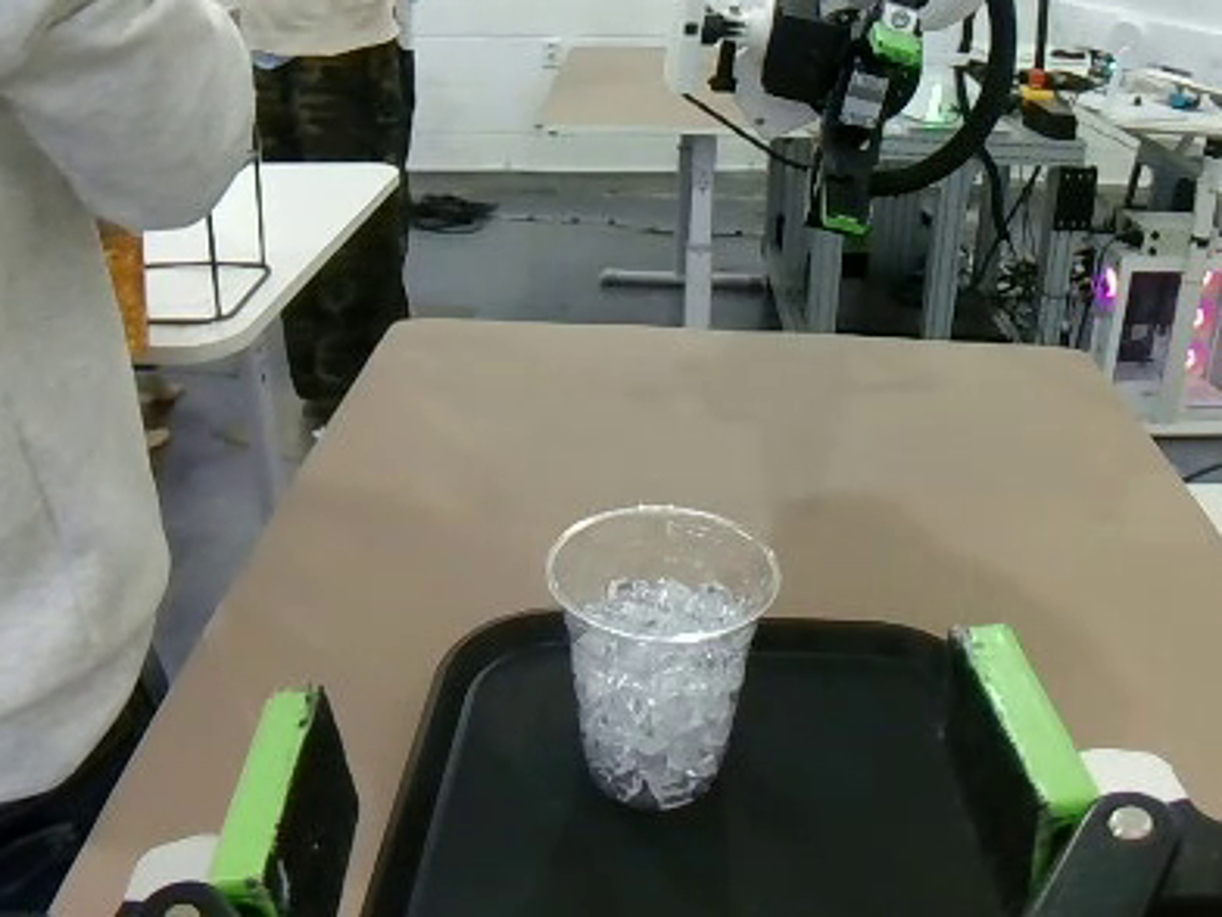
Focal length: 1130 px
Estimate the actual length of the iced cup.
12.0cm.

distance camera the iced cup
39.8cm.

